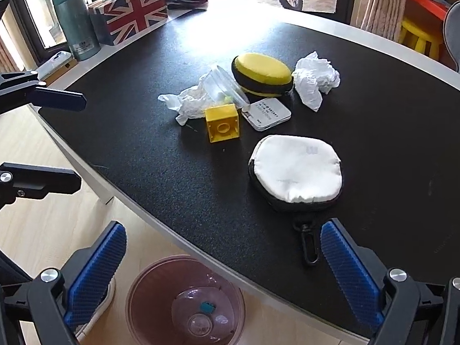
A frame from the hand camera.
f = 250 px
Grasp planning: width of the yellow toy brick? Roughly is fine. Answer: 3 centimeters
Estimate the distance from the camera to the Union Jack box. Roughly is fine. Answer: 44 centimeters
